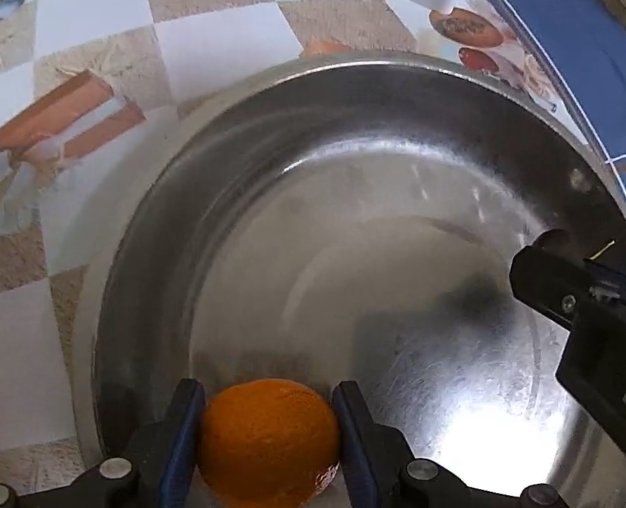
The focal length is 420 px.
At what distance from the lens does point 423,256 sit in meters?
0.164

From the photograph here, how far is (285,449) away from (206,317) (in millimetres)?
62

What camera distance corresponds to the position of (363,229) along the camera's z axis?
0.533 feet

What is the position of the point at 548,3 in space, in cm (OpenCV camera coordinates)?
(20.4, -21.1, 25.9)

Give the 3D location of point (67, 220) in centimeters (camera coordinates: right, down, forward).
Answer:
(-9.8, -1.5, 14.4)

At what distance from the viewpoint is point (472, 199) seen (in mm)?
175

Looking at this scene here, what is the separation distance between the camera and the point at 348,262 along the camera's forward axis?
0.517 ft

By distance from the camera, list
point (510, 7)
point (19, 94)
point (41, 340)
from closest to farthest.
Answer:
point (41, 340) < point (19, 94) < point (510, 7)

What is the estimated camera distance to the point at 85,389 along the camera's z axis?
9.9cm

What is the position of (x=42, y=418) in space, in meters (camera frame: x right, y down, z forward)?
(-0.099, 0.061, 0.120)

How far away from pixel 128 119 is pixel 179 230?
0.224 feet

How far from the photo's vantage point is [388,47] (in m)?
0.199

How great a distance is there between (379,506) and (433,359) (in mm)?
91

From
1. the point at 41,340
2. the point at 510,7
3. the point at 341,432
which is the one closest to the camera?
the point at 341,432

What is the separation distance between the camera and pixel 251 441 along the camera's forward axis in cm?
9.3

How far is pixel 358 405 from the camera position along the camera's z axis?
104mm

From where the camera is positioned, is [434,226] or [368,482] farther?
[434,226]

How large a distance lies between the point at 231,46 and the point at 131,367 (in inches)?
6.08

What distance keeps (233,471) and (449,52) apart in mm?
227

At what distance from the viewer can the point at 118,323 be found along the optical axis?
0.367 ft

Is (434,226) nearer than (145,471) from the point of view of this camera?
No

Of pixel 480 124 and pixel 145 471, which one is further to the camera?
pixel 480 124

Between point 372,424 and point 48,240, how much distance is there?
0.137m
